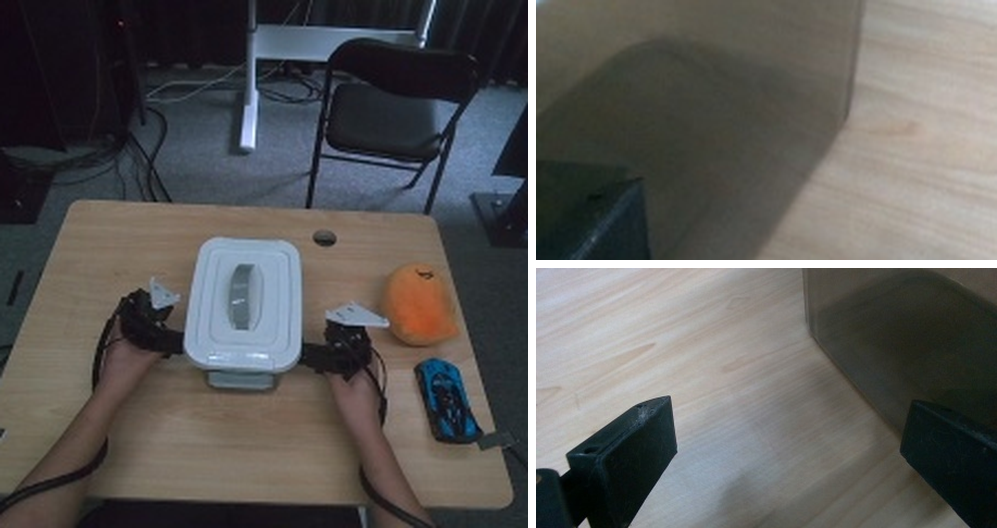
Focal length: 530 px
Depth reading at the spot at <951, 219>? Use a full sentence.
From the lens, the spot at <951, 219> is about 17.3 cm away.
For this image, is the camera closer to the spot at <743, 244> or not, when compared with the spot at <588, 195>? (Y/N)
N
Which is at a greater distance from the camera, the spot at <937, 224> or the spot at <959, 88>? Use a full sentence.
Comparing the spot at <959, 88> and the spot at <937, 224>, the more distant object is the spot at <959, 88>.
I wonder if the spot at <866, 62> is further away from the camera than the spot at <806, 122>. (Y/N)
Y
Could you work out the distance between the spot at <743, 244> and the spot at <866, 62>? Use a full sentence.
In the real scene, the spot at <743, 244> and the spot at <866, 62> are separated by 10.7 cm, point to point.
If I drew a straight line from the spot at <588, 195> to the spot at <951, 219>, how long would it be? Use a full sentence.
A straight line from the spot at <588, 195> to the spot at <951, 219> would be 12.5 cm long.
